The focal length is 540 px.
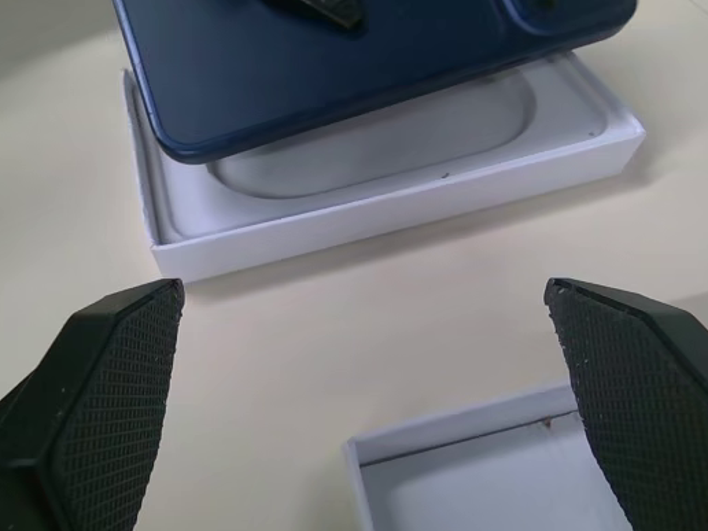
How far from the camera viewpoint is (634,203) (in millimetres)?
191

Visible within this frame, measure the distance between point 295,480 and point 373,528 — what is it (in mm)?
22

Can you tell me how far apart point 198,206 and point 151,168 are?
0.097ft

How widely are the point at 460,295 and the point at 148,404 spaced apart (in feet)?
0.37

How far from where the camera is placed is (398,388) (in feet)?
0.50

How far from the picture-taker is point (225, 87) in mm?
167

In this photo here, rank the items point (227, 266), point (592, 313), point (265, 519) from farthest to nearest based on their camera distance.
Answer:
1. point (227, 266)
2. point (265, 519)
3. point (592, 313)

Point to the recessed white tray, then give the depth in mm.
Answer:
(298, 214), 173 mm

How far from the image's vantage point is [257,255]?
0.581 feet

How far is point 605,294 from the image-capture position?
90 mm

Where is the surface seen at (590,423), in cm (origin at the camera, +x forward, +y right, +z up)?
(8.9, 3.8, -2.5)

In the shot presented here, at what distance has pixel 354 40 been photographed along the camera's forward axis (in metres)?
0.17

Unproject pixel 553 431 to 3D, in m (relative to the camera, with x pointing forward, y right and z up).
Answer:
(0.147, 0.053, -0.044)

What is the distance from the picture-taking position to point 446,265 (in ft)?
0.58

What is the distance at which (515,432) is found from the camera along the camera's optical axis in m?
0.15

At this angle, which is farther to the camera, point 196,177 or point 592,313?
point 196,177

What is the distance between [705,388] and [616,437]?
0.063 ft

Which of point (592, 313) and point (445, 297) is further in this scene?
point (445, 297)
